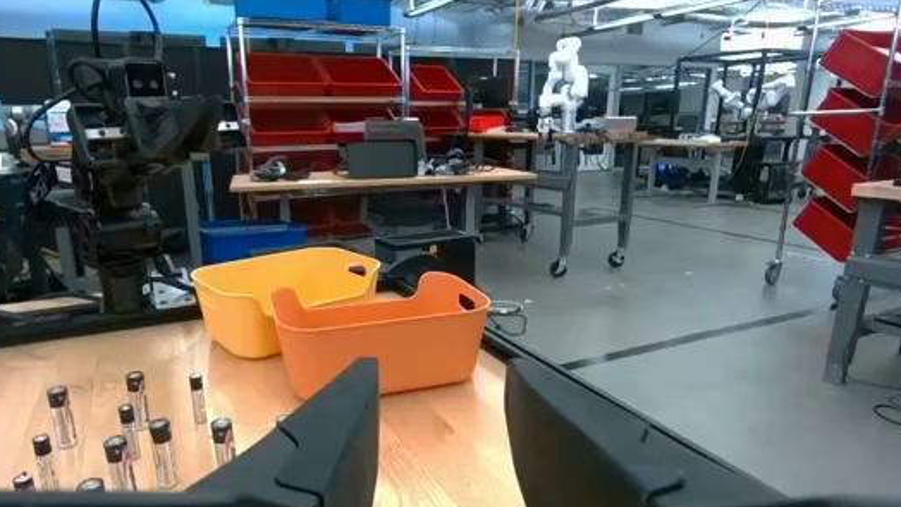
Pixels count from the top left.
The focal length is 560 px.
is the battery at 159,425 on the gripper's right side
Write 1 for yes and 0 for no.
0
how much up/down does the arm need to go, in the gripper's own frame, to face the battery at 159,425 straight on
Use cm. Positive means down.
17.1
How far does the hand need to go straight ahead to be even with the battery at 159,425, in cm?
22.8
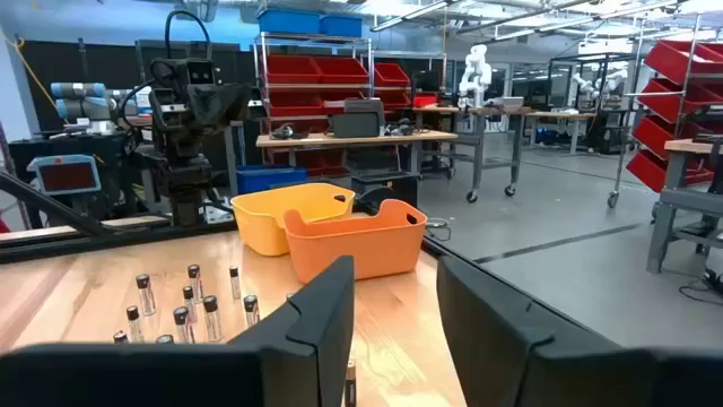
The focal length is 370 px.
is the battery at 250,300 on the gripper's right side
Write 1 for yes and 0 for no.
0
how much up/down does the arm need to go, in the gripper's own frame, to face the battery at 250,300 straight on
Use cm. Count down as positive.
17.0
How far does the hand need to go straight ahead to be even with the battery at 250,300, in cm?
22.7
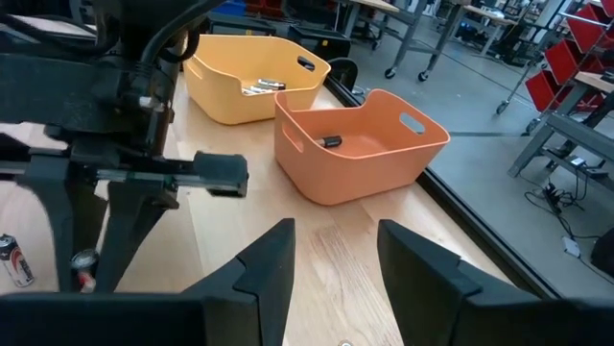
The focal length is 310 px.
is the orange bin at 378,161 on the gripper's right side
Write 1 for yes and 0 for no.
1
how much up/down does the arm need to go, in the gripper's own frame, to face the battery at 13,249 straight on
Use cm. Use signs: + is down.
5.4
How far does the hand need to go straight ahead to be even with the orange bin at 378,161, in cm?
21.2
